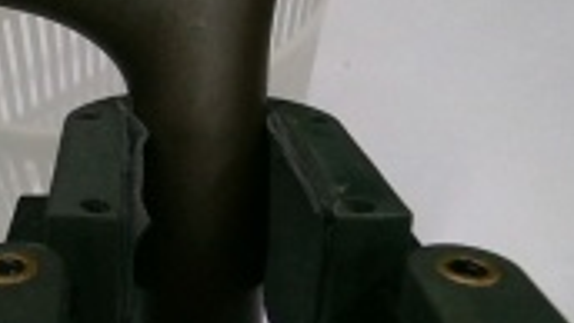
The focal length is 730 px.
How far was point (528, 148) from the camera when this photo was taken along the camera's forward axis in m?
0.339

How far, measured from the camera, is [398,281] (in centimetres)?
8.0

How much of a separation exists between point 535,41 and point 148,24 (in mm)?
350

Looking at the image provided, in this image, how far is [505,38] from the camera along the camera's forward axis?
404 mm

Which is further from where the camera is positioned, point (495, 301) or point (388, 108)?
point (388, 108)

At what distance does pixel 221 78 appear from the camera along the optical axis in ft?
0.301

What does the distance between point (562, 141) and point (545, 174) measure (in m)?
0.026

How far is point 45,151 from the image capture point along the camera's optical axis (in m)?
0.183

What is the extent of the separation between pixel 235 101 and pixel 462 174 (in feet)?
0.795

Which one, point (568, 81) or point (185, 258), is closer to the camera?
point (185, 258)

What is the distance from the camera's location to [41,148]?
0.599 ft

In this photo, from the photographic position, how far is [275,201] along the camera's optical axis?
0.308 ft

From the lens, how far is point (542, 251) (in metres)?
0.295

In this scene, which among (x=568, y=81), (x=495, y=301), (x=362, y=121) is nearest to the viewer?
(x=495, y=301)

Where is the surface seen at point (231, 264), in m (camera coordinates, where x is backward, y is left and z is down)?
(-0.094, 0.007, 0.013)

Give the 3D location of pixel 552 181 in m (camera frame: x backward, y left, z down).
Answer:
(-0.325, -0.107, 0.008)

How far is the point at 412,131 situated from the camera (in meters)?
0.340

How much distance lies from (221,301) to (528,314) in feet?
0.122

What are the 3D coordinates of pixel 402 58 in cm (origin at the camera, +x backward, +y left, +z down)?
(-38.2, -5.5, -5.2)

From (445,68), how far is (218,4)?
0.302m

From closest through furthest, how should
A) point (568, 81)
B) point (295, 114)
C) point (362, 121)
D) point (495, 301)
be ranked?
1. point (495, 301)
2. point (295, 114)
3. point (362, 121)
4. point (568, 81)

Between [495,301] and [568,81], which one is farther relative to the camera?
[568,81]

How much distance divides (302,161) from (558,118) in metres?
0.294
